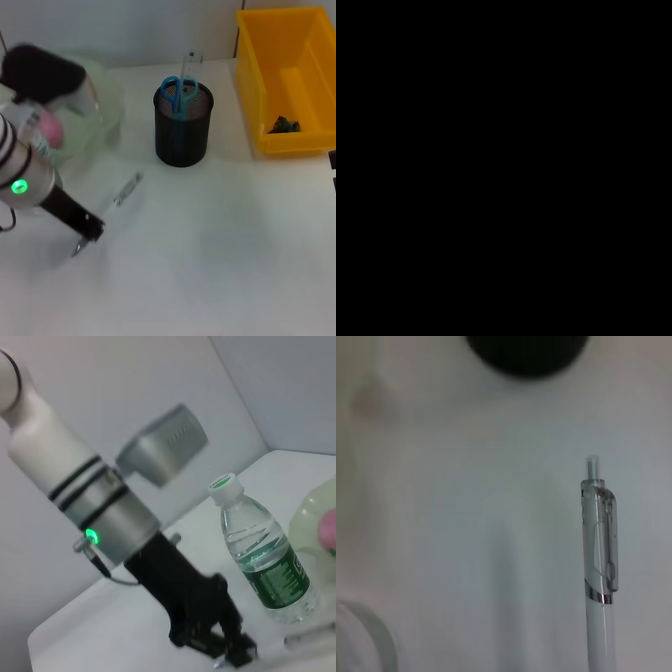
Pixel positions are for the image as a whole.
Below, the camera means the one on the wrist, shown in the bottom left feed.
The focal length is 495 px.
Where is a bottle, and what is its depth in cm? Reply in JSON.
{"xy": [263, 554], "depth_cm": 50.8}
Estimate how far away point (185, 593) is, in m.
0.444
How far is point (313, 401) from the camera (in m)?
0.796
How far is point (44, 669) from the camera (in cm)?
76.2
